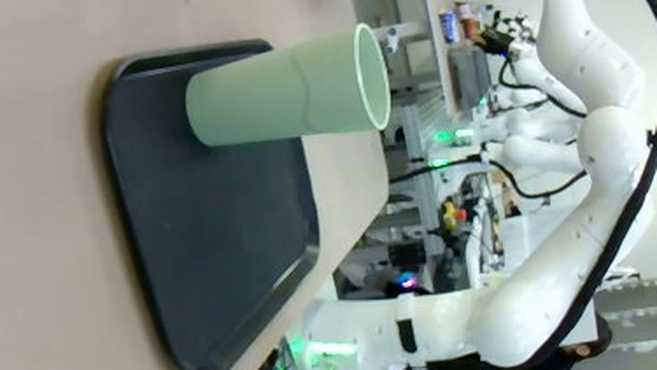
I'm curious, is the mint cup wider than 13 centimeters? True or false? false
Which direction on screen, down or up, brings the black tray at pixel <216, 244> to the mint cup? up
